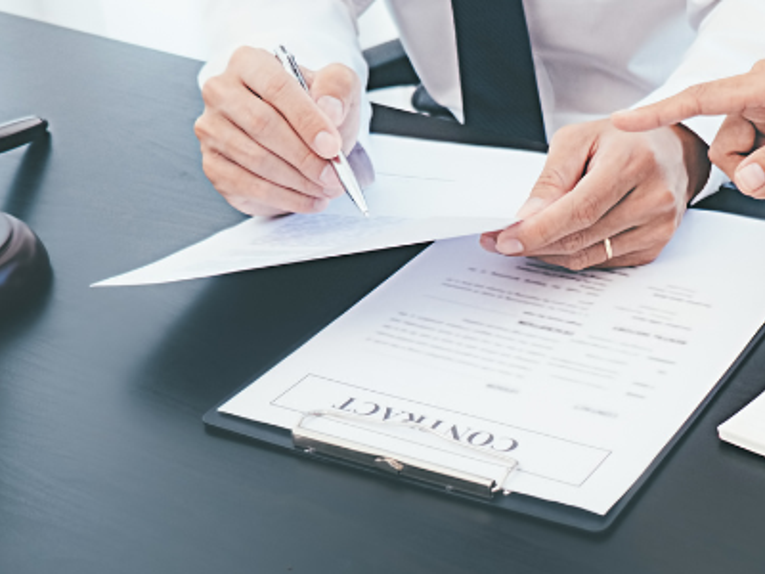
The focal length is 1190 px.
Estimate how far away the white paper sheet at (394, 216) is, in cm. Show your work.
Opposite edges: (91, 284), (515, 219)
Real size ~ 37.0 cm
Size in the image = sqrt((515 - 91)**2 + (284 - 219)**2) = 429 px
Distance = focal length * real size / size in the image = 1190 * 37.0 / 429 = 102.6 cm
